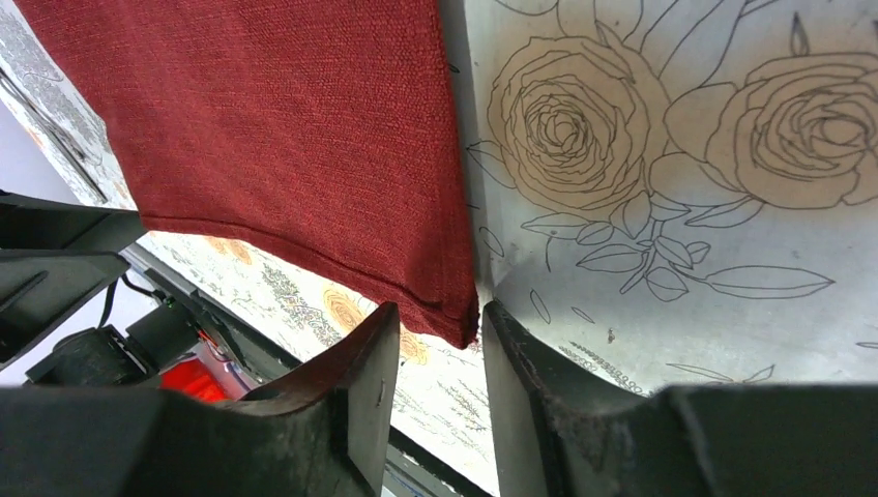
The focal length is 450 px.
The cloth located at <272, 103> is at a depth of 6 inches.
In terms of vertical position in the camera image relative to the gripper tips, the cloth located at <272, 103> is further up.
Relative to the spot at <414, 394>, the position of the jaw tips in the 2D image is higher.
